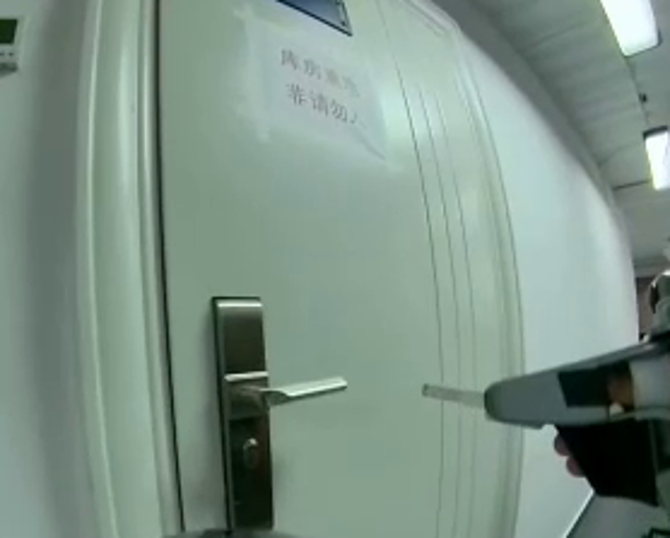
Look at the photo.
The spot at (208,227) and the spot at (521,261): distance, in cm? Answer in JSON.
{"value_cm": 99.3}
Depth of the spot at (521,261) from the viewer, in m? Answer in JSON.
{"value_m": 1.133}
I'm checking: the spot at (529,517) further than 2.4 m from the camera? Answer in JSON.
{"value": false}
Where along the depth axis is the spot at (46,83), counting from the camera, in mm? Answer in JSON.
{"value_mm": 349}
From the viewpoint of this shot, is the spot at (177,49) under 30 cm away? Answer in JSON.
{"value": false}
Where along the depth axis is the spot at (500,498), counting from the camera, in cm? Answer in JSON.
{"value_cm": 87.1}
